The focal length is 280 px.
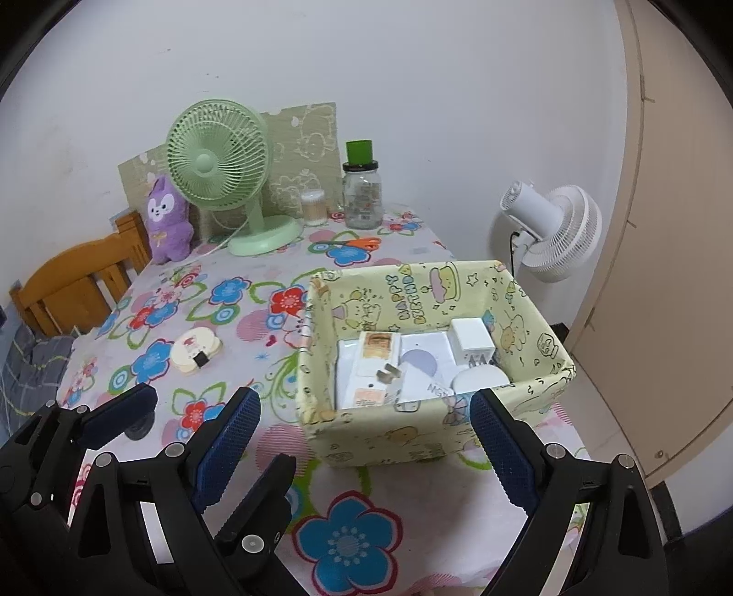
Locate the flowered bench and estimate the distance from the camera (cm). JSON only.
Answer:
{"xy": [367, 486], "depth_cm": 20.2}

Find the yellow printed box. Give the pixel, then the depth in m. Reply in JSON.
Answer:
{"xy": [398, 440], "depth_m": 0.167}

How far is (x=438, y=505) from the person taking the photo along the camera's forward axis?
18.3 cm

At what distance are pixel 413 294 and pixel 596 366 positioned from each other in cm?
125.9

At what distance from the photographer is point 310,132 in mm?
546

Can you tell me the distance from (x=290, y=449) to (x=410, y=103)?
71.0 centimetres

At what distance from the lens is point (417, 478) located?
0.668ft

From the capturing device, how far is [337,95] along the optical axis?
0.50m

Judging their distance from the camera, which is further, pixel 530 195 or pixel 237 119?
pixel 530 195

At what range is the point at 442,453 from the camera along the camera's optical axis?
207mm

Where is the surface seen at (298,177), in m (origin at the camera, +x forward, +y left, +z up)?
(0.612, 0.158, 0.329)

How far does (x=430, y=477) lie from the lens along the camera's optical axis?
20.3 centimetres

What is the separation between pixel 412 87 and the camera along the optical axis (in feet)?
1.64

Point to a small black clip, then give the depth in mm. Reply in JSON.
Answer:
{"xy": [201, 360], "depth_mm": 311}

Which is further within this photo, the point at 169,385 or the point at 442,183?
the point at 442,183

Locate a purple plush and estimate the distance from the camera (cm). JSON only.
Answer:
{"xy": [167, 223], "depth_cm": 51.0}

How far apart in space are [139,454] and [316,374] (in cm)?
24.3

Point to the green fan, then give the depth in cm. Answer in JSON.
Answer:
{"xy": [220, 170], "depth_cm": 37.9}

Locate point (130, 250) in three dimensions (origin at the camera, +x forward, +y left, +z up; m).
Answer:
(0.566, 0.647, 0.178)

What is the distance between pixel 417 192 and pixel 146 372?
70.6 cm

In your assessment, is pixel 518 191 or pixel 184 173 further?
pixel 518 191

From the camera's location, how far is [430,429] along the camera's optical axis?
15.7 centimetres

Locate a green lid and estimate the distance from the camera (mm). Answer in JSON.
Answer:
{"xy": [359, 152], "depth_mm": 479}
